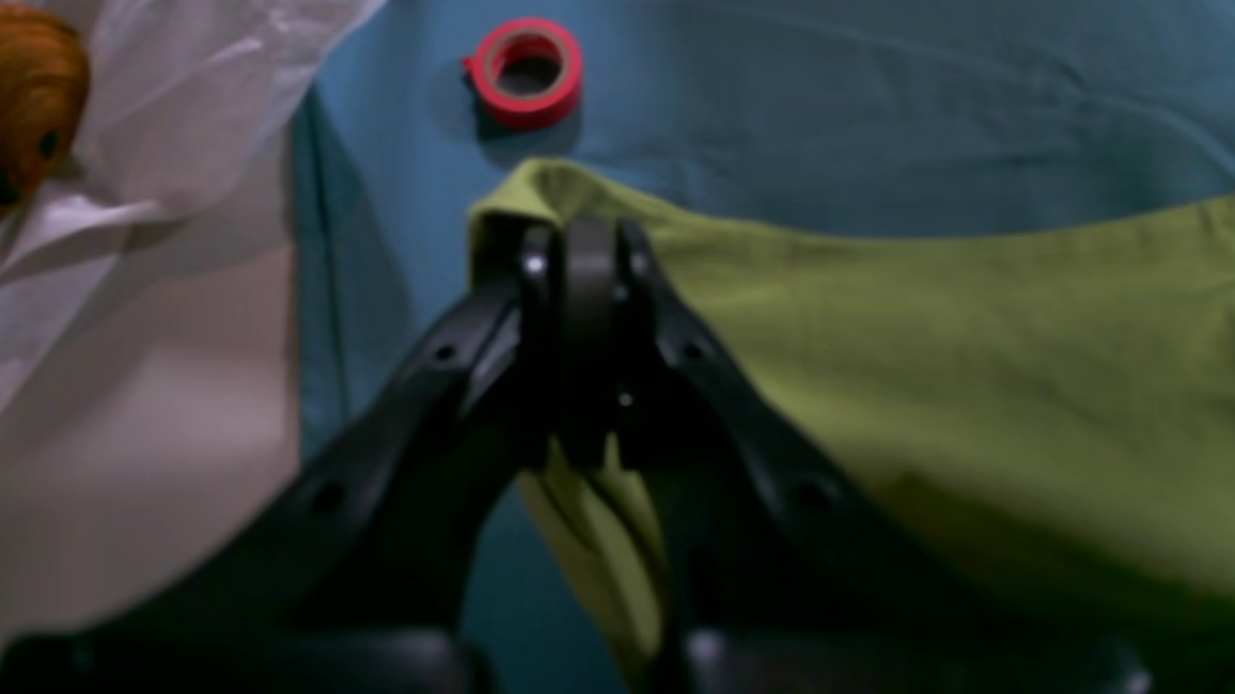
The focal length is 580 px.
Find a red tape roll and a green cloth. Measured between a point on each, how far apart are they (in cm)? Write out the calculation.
Red tape roll: pixel (527, 41), depth: about 25.8 cm
Green cloth: pixel (1012, 372), depth: about 19.4 cm
Offset across the image: about 22.0 cm
Depth offset = 25.8 - 19.4 = 6.4 cm
Distance = sqrt(offset across the image^2 + depth offset^2) = sqrt(22.0^2 + 6.4^2) = 22.9 cm
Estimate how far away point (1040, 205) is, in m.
0.238
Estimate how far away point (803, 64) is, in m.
0.264
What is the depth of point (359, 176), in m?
0.255
